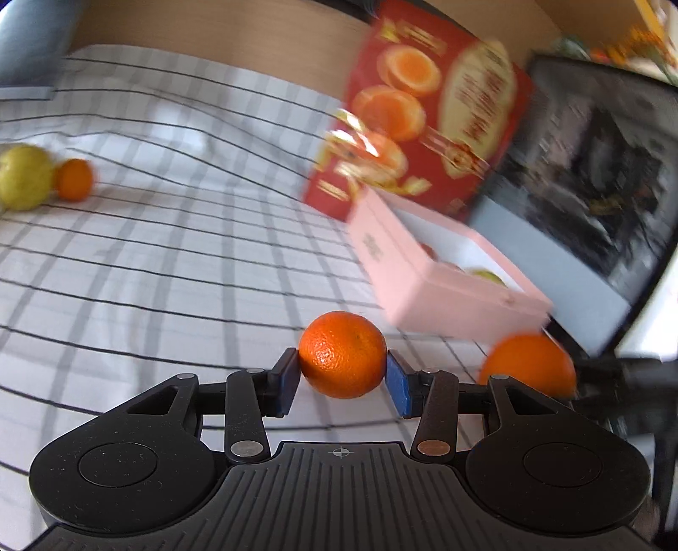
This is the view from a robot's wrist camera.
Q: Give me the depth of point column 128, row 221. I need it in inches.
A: Roughly 9.4 inches
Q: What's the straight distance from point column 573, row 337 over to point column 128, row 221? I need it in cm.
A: Roughly 50.8 centimetres
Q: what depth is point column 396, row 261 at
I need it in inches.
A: Roughly 11.1 inches
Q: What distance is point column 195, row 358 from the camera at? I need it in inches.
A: Roughly 6.3 inches
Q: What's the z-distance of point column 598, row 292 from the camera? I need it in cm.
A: Roughly 29.1 centimetres
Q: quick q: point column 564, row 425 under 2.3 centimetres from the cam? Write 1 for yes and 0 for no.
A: 0
